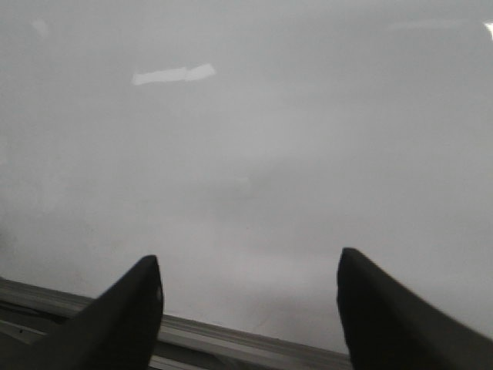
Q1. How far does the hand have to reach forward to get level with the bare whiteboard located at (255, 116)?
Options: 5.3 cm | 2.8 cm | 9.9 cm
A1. 9.9 cm

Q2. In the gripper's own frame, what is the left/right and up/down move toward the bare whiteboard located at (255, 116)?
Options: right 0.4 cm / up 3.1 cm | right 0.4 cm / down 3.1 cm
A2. right 0.4 cm / up 3.1 cm

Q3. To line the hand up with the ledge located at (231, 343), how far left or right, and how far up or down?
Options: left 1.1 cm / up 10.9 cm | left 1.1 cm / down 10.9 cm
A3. left 1.1 cm / down 10.9 cm

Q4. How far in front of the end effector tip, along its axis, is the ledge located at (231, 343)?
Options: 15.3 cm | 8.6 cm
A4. 8.6 cm

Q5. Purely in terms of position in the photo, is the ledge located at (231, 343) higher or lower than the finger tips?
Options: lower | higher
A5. lower

